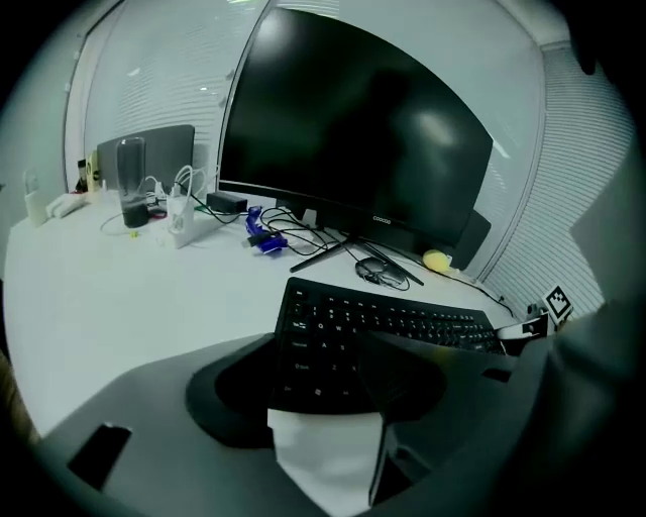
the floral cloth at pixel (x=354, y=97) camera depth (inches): No floral cloth in this image.
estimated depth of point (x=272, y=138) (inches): 8.0
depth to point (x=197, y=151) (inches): 13.9
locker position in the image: Locker not found.
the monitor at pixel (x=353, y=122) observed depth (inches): 8.3
